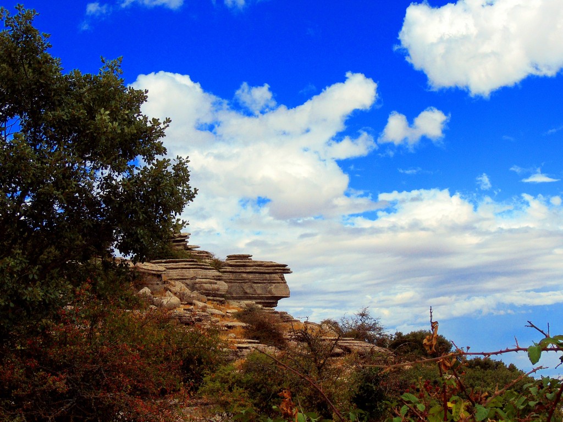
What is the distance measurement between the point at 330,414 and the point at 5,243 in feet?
30.5

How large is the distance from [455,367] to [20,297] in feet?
34.3

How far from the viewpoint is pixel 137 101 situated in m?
13.8

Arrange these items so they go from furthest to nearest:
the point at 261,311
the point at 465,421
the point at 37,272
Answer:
the point at 261,311 → the point at 37,272 → the point at 465,421

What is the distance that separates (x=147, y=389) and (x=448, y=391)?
11807mm

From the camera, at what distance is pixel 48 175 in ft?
36.1

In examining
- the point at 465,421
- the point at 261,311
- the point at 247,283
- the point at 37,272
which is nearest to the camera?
the point at 465,421

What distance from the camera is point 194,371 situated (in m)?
17.2

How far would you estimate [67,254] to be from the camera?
490 inches

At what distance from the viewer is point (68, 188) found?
11.1 meters

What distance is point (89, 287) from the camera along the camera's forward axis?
43.6 ft

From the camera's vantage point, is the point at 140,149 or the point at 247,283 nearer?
the point at 140,149

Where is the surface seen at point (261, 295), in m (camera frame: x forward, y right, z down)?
(39.69, -1.52, 6.44)

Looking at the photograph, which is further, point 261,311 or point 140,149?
point 261,311

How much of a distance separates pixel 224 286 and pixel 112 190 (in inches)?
1012

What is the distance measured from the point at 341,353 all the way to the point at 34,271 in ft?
51.7

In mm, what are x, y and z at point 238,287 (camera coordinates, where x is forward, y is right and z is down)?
(39438, -3211, 5779)

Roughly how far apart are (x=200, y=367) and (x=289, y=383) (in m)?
4.42

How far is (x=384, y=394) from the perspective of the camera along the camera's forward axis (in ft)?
45.6

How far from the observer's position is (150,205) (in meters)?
12.4

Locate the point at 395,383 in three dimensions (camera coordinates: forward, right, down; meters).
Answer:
(14.81, 3.23, 4.89)

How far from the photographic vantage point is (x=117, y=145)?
12688mm

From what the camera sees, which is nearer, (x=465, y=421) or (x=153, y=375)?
(x=465, y=421)
